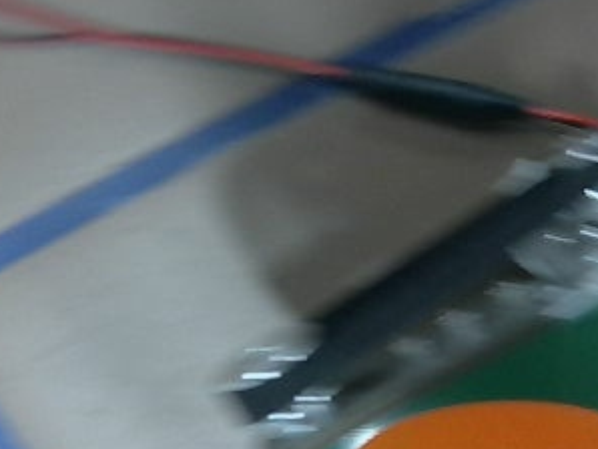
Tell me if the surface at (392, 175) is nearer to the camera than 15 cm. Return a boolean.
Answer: False
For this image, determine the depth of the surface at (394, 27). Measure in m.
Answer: 0.282 m
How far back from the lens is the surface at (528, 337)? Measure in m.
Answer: 0.225 m
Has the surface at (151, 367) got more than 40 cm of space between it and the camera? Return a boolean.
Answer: False
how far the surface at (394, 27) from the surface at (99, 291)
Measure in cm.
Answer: 12.1 cm
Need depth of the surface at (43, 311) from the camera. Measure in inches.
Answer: 11.8 in
